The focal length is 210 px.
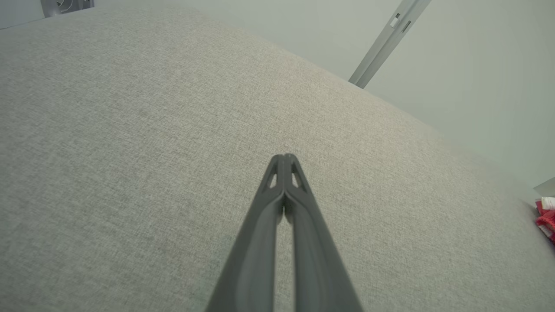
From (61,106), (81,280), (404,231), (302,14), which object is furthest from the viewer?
(302,14)

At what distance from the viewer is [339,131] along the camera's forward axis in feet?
0.89

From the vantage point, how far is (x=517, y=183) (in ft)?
1.39

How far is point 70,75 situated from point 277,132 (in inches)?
7.78

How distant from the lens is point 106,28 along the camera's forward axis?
246mm

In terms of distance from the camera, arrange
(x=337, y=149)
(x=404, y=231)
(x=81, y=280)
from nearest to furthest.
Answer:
(x=81, y=280) → (x=404, y=231) → (x=337, y=149)

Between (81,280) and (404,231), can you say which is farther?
(404,231)

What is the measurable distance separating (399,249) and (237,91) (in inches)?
9.17

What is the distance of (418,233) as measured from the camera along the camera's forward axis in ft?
0.69

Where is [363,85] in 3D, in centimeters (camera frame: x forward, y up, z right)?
(76.1, 22.5, 30.2)

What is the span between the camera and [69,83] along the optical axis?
173 mm

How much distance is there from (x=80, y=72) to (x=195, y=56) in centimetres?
12.1

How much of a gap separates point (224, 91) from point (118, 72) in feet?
0.34

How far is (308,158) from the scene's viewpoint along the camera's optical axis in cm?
21.9

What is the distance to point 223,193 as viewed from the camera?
0.16 meters

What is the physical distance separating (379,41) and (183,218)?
746 mm

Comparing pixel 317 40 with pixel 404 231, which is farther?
pixel 317 40

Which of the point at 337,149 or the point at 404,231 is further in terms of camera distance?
the point at 337,149

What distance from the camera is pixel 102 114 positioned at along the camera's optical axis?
16.7 cm

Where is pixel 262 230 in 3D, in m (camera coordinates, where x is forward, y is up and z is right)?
(0.066, -0.026, -0.005)

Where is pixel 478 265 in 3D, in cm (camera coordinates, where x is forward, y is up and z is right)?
(21.3, -12.7, 21.1)

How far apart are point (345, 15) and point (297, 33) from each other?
0.15 m

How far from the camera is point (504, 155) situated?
2.664 feet
